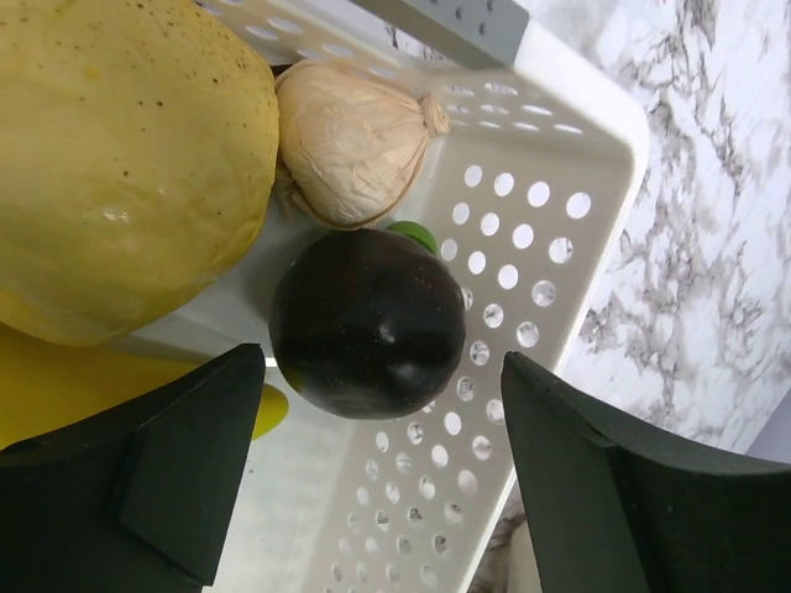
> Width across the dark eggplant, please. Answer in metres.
0.060 m
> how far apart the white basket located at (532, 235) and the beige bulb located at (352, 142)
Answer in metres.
0.069 m
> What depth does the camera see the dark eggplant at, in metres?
0.132 m
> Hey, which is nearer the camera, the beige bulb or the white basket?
the beige bulb
